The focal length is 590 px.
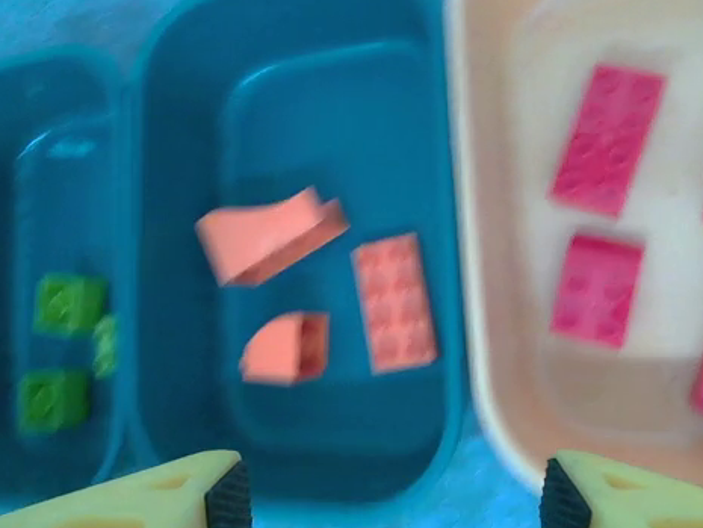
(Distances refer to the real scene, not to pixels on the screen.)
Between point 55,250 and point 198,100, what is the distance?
0.154 metres

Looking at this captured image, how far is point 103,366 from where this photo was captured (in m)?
0.356

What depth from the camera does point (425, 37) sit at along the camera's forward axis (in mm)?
296

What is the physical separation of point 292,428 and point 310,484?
5.8cm

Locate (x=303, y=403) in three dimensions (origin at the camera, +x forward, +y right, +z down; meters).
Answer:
(0.322, -0.026, 0.075)

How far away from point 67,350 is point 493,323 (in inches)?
11.39

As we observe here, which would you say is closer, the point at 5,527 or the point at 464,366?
the point at 5,527

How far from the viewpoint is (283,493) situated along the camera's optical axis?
0.261 metres

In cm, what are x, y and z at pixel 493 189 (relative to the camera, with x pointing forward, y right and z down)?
(26.9, 6.6, -3.4)

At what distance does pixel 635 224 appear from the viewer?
0.258m

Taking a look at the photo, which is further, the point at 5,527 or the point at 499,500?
the point at 499,500

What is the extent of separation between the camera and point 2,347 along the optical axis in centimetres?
39.7

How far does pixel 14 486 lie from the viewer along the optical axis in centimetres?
33.9

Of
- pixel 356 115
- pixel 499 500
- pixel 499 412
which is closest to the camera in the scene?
pixel 499 412

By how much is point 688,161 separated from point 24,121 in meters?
0.390

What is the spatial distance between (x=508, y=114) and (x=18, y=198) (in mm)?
330

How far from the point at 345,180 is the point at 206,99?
0.308ft

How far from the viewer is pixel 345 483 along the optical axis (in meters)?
0.263

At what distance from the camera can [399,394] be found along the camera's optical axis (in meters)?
0.299

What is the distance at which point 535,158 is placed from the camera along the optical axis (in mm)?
277

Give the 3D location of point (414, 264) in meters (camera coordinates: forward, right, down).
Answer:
(0.292, 0.032, 0.000)

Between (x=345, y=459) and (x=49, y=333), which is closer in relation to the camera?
(x=345, y=459)

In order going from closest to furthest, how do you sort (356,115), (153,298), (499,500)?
(499,500) → (153,298) → (356,115)
